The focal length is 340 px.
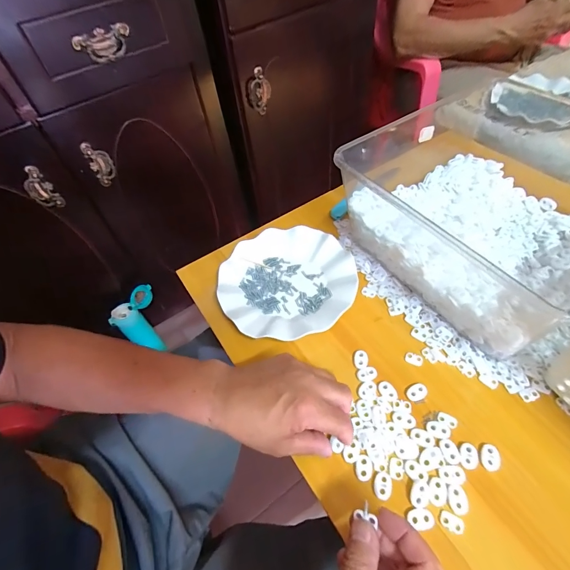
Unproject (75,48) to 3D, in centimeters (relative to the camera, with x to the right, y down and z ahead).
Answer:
(-32.1, -36.2, 52.1)

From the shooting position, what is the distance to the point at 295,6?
2.133ft

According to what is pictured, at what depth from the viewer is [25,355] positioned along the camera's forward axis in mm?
317

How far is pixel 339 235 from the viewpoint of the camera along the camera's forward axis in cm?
52.9

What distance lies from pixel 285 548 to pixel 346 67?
96.4 cm

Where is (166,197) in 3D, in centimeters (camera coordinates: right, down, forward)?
(-26.1, -19.4, 75.0)

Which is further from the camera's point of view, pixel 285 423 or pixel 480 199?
pixel 480 199

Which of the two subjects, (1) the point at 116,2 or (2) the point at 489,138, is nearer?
(1) the point at 116,2

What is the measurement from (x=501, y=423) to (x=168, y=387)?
0.33 metres

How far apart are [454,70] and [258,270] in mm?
872

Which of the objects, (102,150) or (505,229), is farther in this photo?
(102,150)

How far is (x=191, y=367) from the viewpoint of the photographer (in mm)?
325

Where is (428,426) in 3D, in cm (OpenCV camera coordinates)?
(14.6, 14.4, 34.6)

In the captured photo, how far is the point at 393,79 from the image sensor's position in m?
0.92

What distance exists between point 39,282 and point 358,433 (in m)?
0.70

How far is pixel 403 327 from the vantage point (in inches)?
16.61

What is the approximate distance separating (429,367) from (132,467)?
1.235ft

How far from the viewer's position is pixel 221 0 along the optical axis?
580 millimetres

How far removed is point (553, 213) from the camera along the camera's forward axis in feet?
1.57

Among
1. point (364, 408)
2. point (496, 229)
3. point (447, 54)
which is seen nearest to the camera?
point (364, 408)

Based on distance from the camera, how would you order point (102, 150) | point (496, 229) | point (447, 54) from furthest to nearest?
point (447, 54) → point (102, 150) → point (496, 229)

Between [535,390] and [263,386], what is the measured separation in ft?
0.95

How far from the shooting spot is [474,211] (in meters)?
0.49
